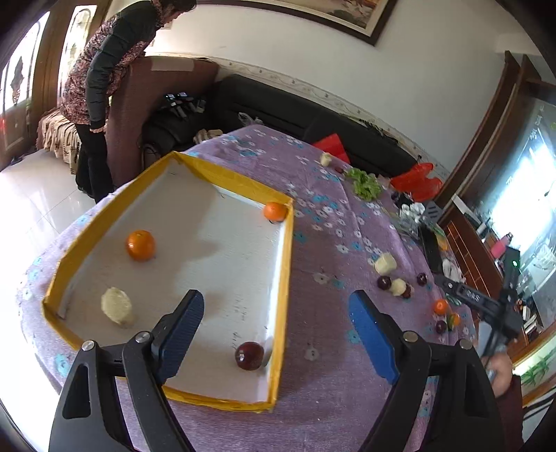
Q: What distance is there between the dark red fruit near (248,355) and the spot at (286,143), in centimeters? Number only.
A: 66.4
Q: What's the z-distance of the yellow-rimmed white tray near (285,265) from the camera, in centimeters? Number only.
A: 25.7
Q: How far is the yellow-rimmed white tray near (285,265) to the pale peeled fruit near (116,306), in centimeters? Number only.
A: 19.3
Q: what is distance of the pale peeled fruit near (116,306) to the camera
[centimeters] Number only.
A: 13.7
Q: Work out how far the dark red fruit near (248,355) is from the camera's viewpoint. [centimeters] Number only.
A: 17.0
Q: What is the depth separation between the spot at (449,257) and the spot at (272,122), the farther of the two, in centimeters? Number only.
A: 88.4
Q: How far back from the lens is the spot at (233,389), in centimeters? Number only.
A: 15.9
